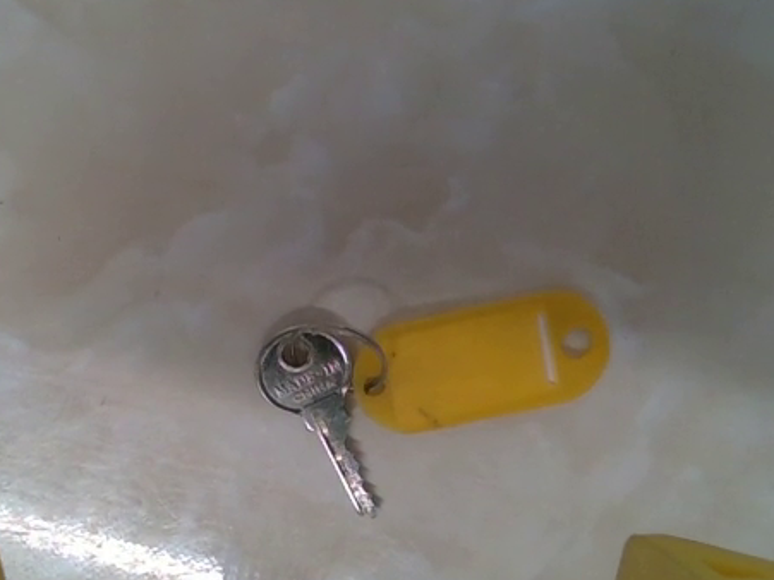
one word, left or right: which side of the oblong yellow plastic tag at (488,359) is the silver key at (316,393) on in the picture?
Left.
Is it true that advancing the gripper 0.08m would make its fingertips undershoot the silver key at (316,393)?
No.
